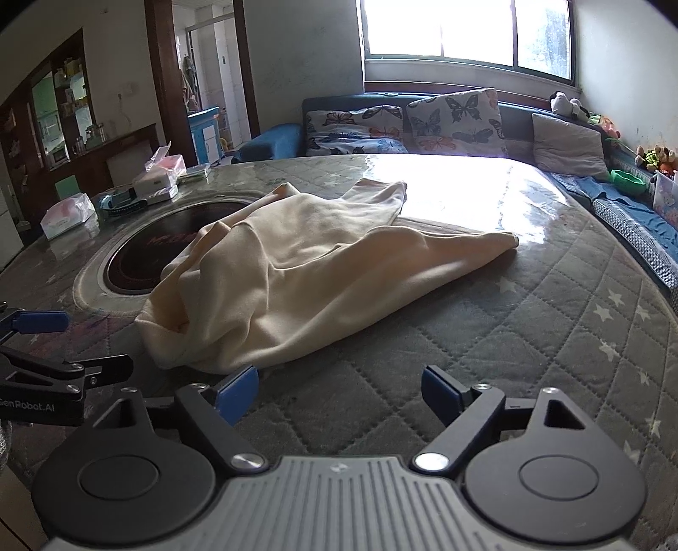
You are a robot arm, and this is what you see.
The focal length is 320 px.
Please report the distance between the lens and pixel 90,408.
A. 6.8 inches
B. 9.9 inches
A

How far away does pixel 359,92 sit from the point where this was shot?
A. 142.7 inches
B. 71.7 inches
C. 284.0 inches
B

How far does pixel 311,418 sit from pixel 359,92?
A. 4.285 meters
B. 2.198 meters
B

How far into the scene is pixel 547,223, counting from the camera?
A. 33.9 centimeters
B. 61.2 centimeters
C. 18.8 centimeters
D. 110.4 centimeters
A

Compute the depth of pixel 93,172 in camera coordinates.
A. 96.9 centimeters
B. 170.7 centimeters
B

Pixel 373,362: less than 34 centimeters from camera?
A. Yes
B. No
A

